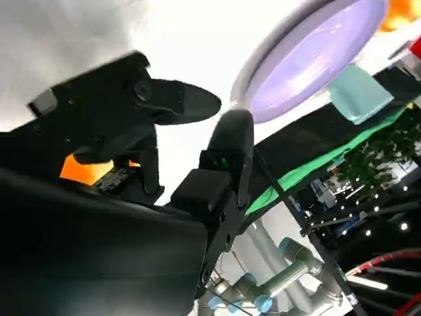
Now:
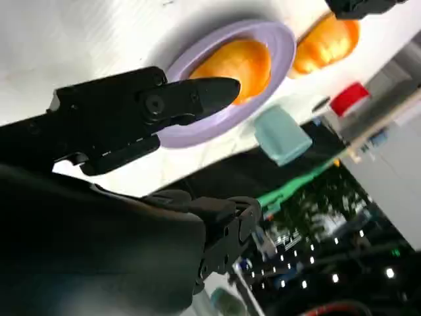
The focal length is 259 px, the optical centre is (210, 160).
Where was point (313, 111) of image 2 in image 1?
[389, 59]
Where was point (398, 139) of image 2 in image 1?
out of view
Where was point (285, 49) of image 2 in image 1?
[373, 14]
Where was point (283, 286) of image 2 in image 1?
[344, 234]
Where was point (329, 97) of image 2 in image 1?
[409, 42]
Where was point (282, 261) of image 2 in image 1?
[343, 210]
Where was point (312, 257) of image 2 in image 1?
[376, 206]
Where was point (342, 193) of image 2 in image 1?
[414, 138]
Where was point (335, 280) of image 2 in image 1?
[404, 229]
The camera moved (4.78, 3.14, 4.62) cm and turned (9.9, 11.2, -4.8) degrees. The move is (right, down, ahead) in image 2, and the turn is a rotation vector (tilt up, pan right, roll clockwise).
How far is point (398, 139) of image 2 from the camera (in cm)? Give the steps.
Match in image 1: out of view, so can't triangulate
Depth by eye ≈ 199.9 cm
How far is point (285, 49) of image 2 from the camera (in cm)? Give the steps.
Match in image 1: (373, 14)
Lens distortion: small
Corrected for the turn = (373, 14) rotated by (-9.9, -11.2, 4.8) degrees = (309, 88)
Disparity in y = 88 − 49 = 39 px
Pixels from centre = 88 − 160 = -72 px
Depth = (focal length × move down − pixels from centre × move ahead) / disparity = (259 × 3.14 − (-72) × 4.62) / 39 = (813.26 − (-332.64)) / 39 = 1145.9 / 39 = 29.4 cm
